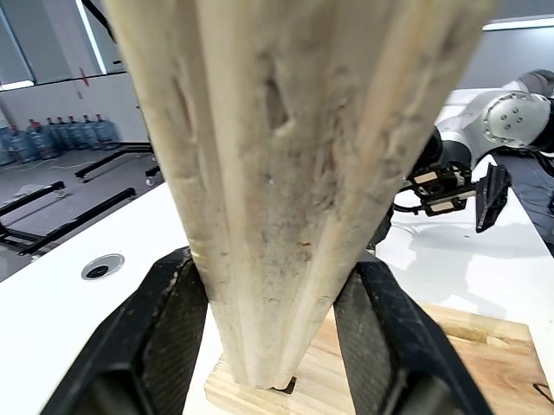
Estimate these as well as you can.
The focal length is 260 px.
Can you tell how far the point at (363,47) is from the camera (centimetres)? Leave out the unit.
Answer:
3.6
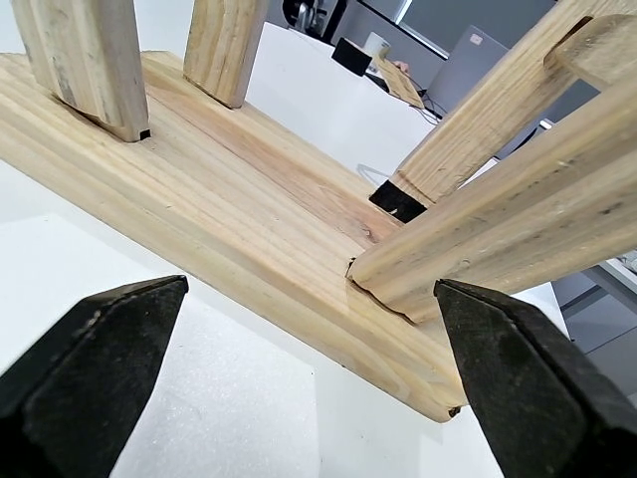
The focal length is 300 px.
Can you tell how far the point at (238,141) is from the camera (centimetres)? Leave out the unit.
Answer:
19.4
